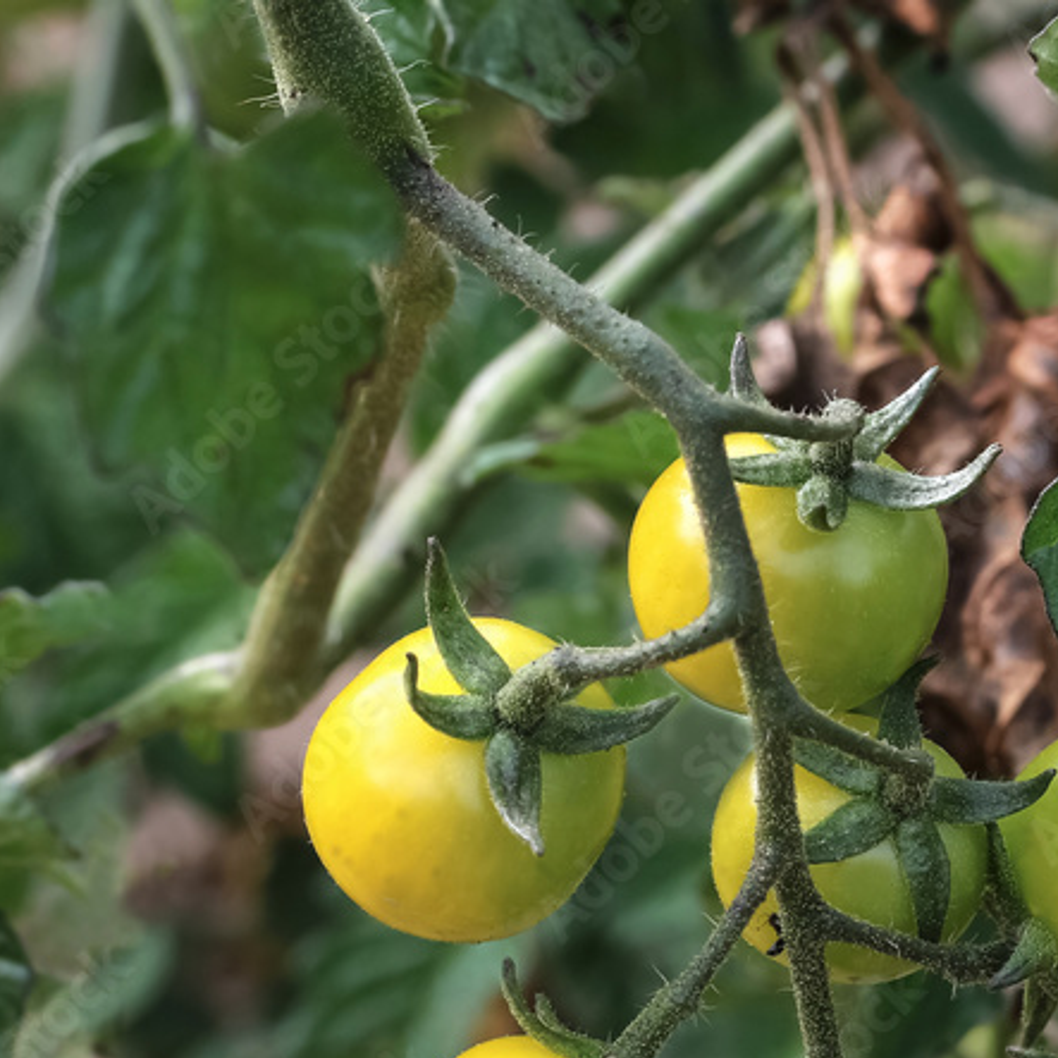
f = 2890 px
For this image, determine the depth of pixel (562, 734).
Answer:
about 24.2 centimetres
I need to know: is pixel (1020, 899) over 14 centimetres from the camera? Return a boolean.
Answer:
true
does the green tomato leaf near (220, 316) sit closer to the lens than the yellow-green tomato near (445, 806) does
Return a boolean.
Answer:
false
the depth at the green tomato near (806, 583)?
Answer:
about 24.9 centimetres
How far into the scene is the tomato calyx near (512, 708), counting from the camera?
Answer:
about 23.9 centimetres
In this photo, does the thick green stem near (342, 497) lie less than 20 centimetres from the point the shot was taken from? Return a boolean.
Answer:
false
